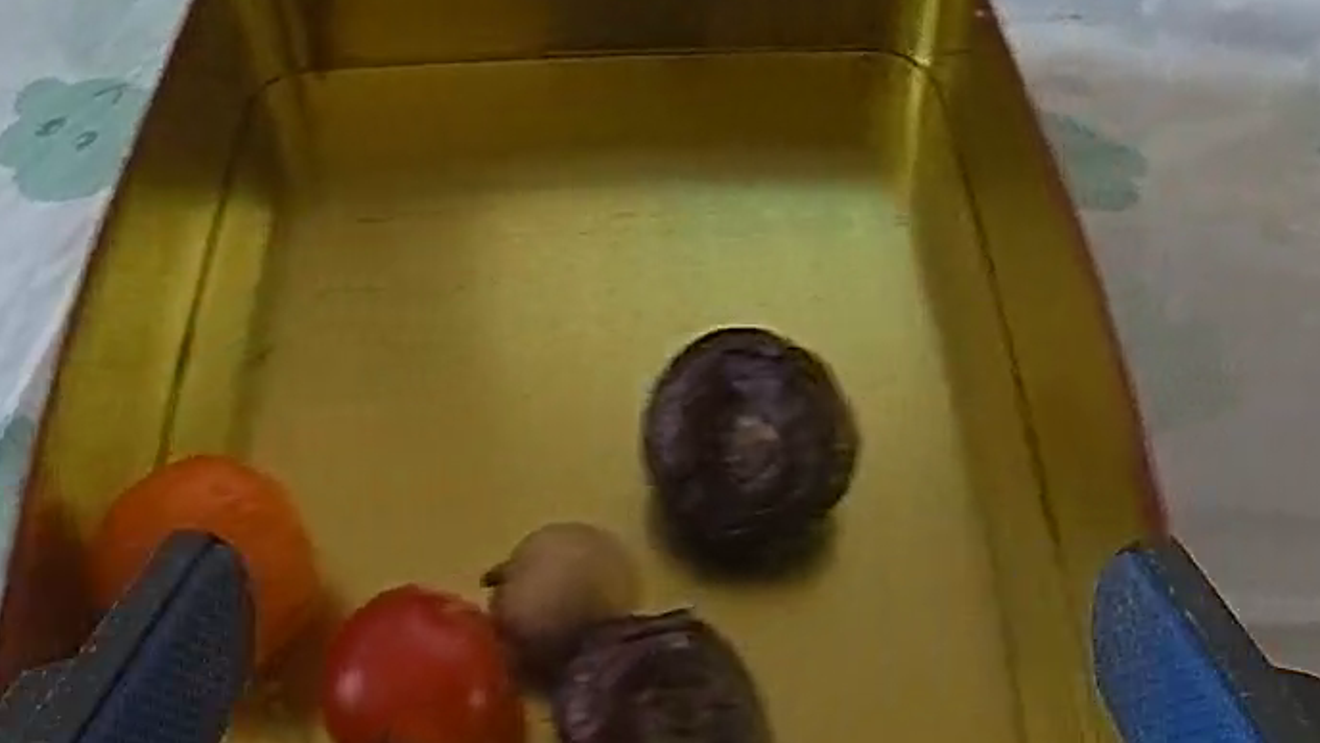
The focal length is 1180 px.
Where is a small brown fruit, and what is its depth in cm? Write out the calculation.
Pixel: (566, 578)
Edge pixels: (503, 634), (619, 540)
Apparent size = sqrt((619 - 503)**2 + (634 - 540)**2) = 149 px
Physical size ~ 2.5 cm
Distance from the camera = focal length * physical size / apparent size = 1180 * 2.5 / 149 = 19.8 cm
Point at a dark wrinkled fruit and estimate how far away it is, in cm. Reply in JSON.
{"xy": [664, 724], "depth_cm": 16.6}
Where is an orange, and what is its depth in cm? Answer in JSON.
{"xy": [217, 494], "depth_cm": 17.7}
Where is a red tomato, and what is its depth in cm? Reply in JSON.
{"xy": [423, 682], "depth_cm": 16.7}
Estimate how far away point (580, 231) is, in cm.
26.0
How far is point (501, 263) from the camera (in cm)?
25.5
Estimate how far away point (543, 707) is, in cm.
18.9
